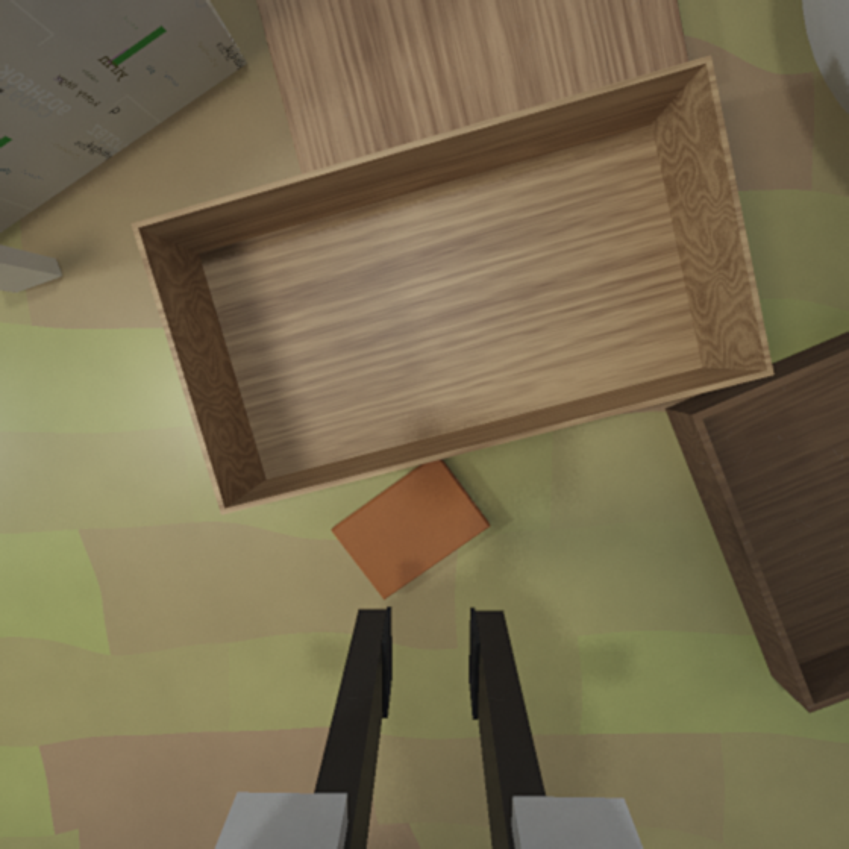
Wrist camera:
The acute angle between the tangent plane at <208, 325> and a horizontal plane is 90 degrees.
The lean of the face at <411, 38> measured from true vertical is 90 degrees.
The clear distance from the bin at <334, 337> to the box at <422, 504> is 0.5 centimeters.
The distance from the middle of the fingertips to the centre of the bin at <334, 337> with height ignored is 10.0 centimeters.
